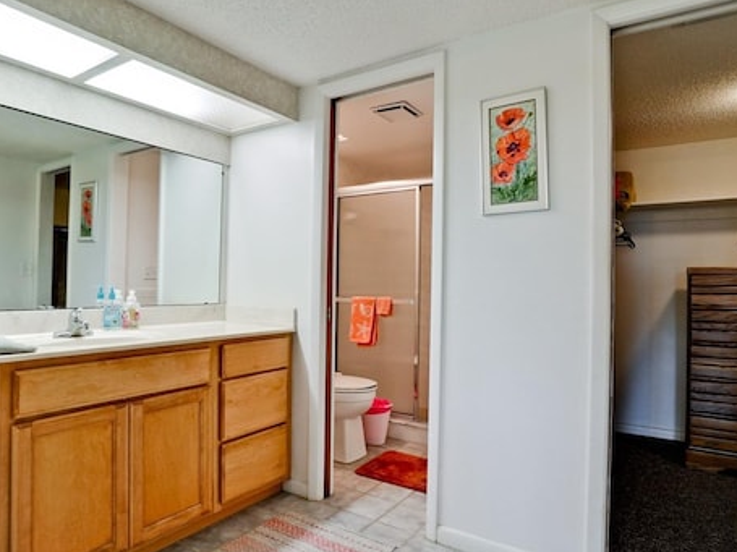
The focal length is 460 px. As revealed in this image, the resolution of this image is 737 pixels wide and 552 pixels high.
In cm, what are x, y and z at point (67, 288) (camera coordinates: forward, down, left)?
(213, 6, 130)

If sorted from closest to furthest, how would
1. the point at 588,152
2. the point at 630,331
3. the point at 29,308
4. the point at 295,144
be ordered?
1. the point at 588,152
2. the point at 29,308
3. the point at 295,144
4. the point at 630,331

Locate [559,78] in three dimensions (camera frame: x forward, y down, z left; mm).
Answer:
(1672, -748, -726)

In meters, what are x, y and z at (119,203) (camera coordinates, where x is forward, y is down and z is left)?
(2.32, -0.35, 1.19)

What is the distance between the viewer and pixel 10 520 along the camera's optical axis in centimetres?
147

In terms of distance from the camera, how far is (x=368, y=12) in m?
1.72

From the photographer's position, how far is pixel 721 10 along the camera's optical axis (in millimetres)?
1443

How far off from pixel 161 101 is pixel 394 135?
5.02ft

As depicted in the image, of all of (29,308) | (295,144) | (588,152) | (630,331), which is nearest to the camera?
(588,152)

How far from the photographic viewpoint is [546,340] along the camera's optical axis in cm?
169

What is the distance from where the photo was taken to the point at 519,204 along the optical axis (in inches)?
68.8

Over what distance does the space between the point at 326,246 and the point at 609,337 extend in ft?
4.52

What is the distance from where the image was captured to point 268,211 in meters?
2.53

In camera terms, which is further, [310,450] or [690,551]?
[310,450]

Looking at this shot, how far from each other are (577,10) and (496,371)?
1399mm

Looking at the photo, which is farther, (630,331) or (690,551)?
(630,331)

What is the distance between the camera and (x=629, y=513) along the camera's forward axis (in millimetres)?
2089

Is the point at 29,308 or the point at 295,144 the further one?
the point at 295,144

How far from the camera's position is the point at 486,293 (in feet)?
6.03

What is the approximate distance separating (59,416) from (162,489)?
1.67ft

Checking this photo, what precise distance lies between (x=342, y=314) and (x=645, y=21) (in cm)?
273

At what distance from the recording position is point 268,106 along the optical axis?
2.28 metres

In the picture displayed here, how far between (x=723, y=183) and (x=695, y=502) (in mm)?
2105
